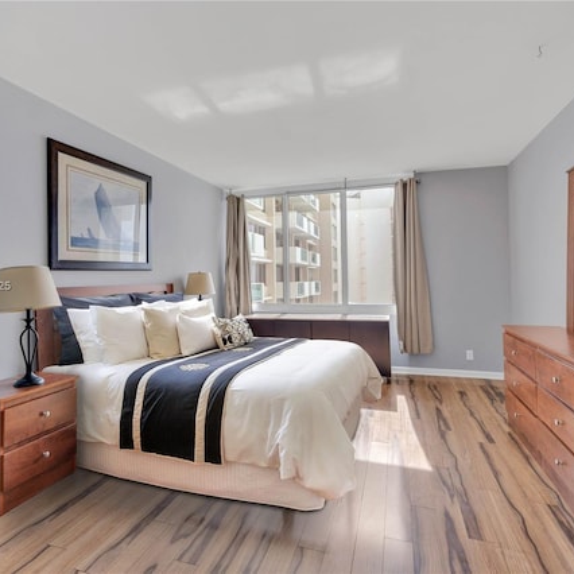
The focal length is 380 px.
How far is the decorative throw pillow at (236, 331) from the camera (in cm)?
320.1
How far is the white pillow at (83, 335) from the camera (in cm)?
265.8
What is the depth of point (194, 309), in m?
3.37
